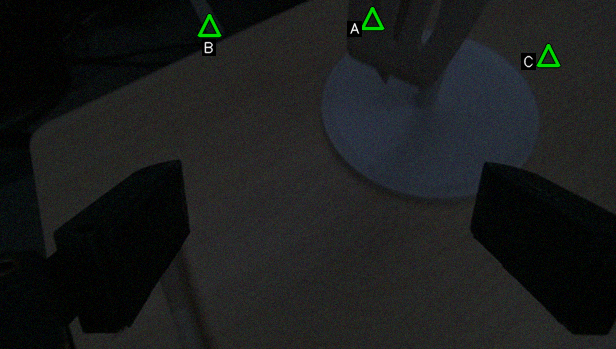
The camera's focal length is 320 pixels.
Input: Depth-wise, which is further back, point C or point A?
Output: Point C.
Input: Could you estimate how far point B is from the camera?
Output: ~135.2 centimetres.
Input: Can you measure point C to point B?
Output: ~132.1 centimetres.
